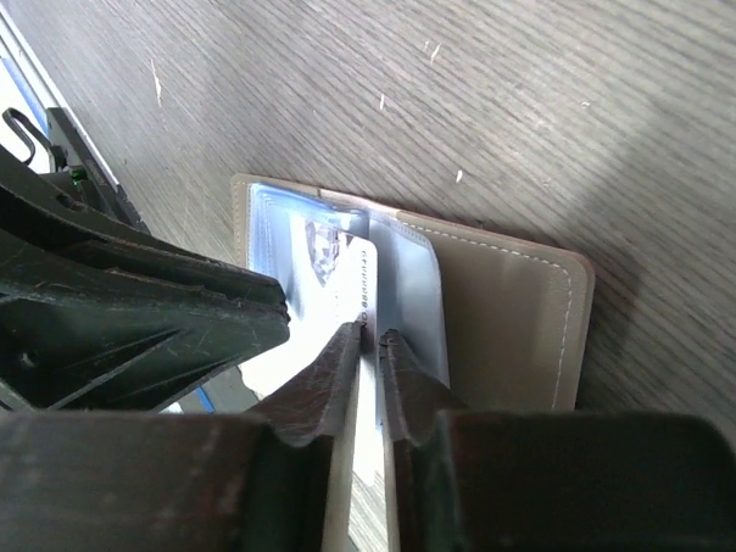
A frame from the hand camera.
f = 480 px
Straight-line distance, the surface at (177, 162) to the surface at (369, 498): 7.6 inches.
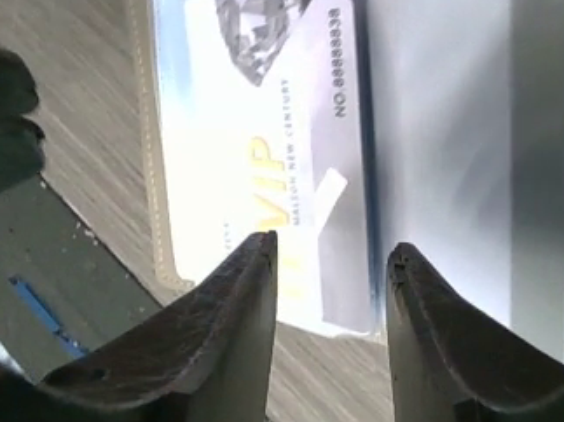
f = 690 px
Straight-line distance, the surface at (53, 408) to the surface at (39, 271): 10.4 inches.
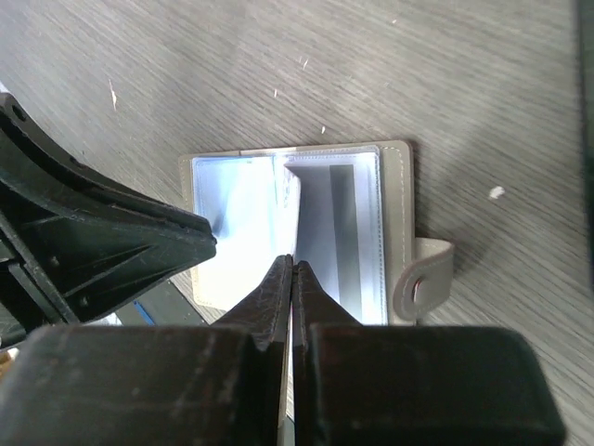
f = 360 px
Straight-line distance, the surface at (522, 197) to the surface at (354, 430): 5.0 inches.
